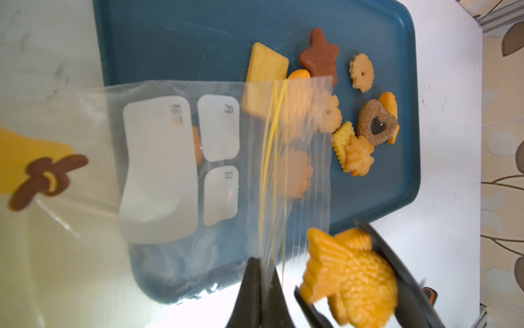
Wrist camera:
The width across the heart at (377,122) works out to 4.6 centimeters.
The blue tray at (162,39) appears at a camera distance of 12.6 centimeters.
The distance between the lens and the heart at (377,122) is 21.3 centimeters.
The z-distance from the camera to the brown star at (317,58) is 16.8 centimeters.
